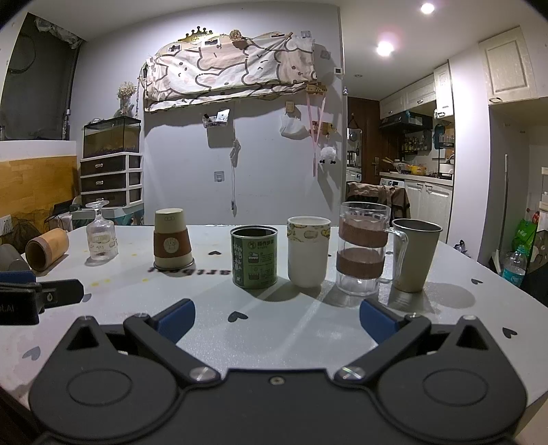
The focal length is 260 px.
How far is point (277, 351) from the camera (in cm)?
24.1
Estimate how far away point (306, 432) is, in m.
0.040
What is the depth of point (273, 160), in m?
1.271
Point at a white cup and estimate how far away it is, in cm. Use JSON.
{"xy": [309, 233], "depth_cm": 34.3}
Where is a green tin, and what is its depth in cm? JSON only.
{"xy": [253, 244], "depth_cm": 35.6}
